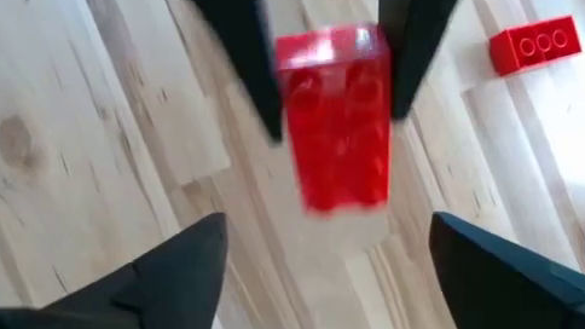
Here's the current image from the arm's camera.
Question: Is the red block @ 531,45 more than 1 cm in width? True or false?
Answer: true

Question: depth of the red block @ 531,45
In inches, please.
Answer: 11.7 in

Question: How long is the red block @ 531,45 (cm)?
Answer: 7.3 cm

